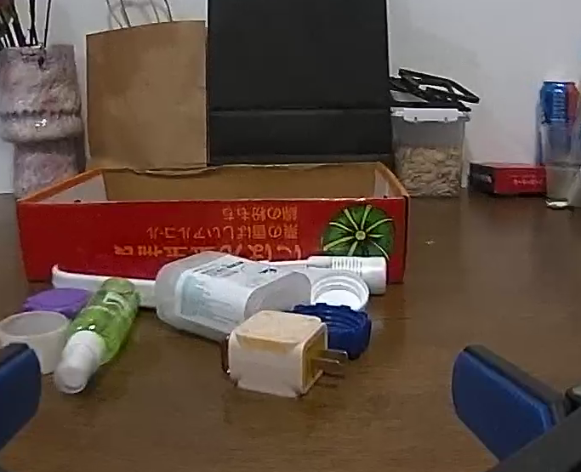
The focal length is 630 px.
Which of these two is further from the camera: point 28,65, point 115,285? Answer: point 28,65
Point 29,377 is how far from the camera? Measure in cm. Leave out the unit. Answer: 11.8
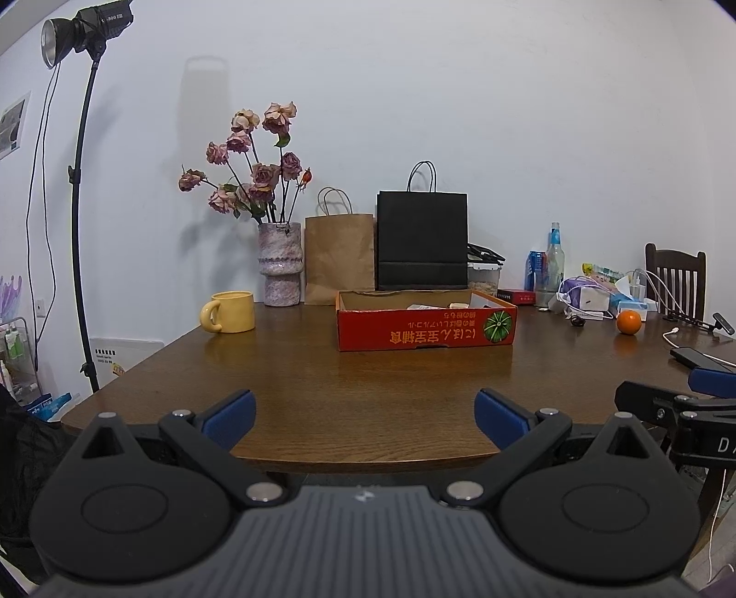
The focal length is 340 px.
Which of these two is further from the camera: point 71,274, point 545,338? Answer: point 71,274
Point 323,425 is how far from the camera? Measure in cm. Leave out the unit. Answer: 34.6
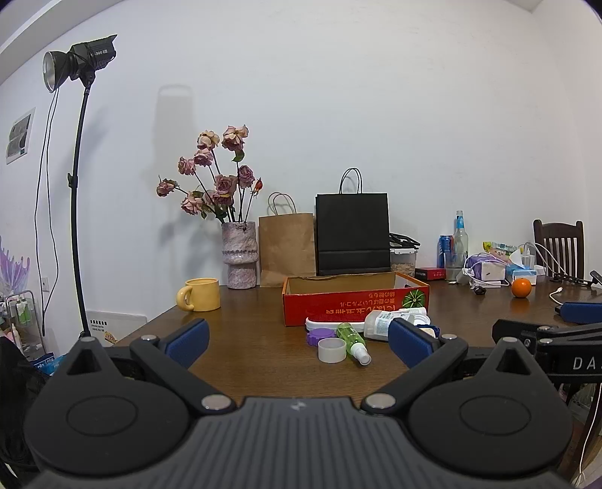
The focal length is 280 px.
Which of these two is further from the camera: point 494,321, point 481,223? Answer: point 481,223
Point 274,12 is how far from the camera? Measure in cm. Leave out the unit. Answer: 100.4
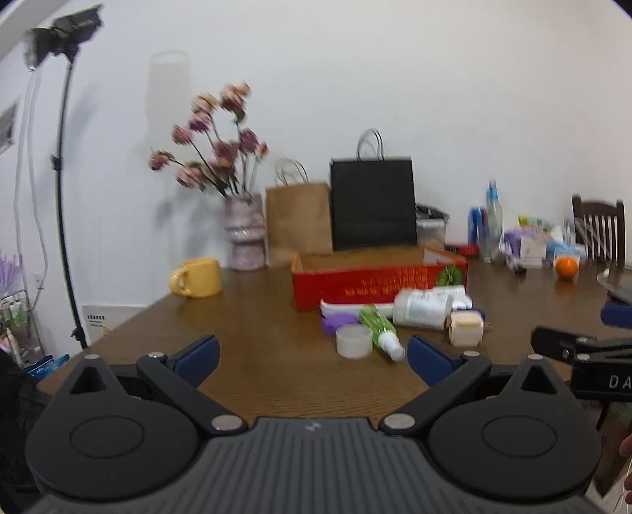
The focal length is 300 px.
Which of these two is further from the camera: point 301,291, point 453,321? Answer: point 301,291
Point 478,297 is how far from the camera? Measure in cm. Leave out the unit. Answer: 50.9
